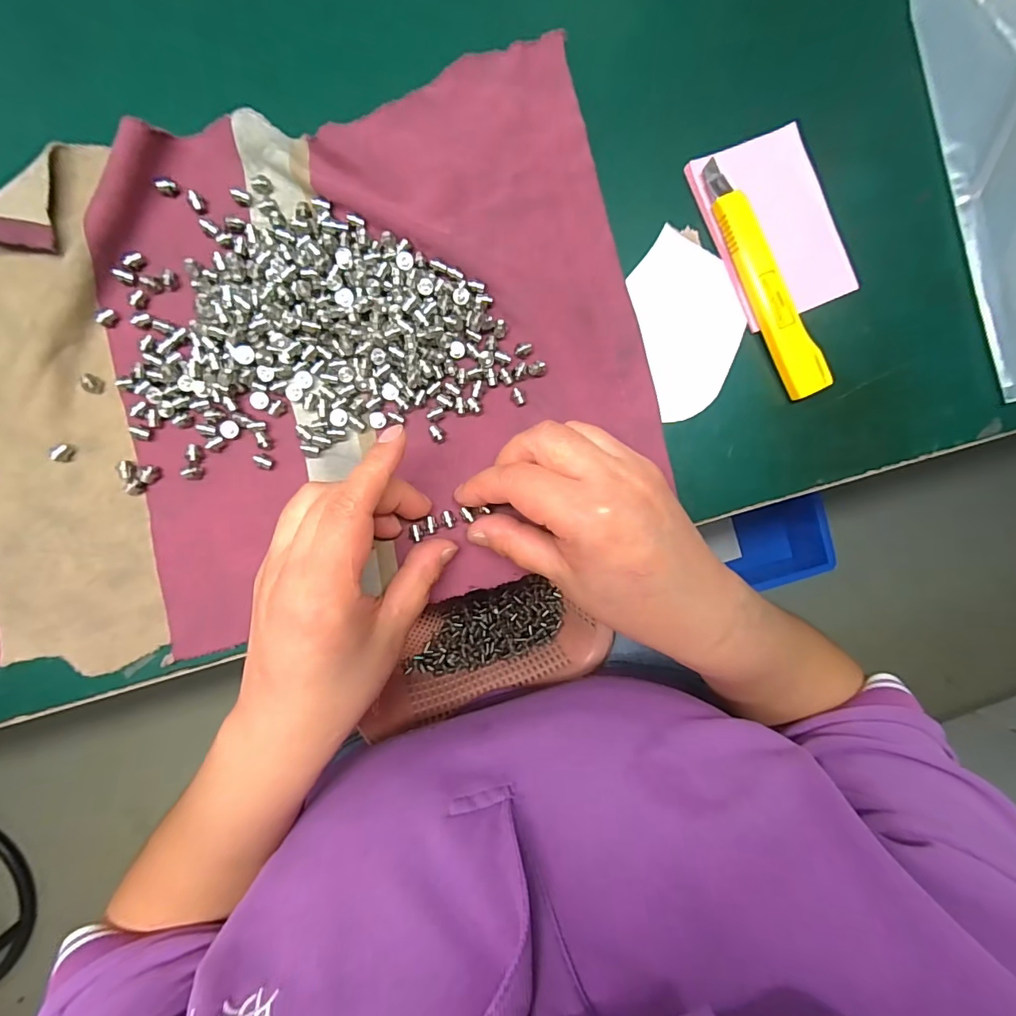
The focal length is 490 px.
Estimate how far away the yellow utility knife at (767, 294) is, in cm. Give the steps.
Edge pixels: (706, 164), (817, 394)
Real size across the line of sight ≈ 13.4 cm
Size in the image = √((817 − 706)² + (394 − 164)²) = 255 px
Depth = focal length × real size / size in the image = 490 × 13.4 / 255 = 25.7 cm
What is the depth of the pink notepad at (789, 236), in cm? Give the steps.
Edge pixels: (738, 144), (804, 312)
Real size across the line of sight ≈ 9.9 cm
Size in the image = √((804 − 738)² + (312 − 144)²) = 180 px
Depth = focal length × real size / size in the image = 490 × 9.9 / 180 = 26.9 cm
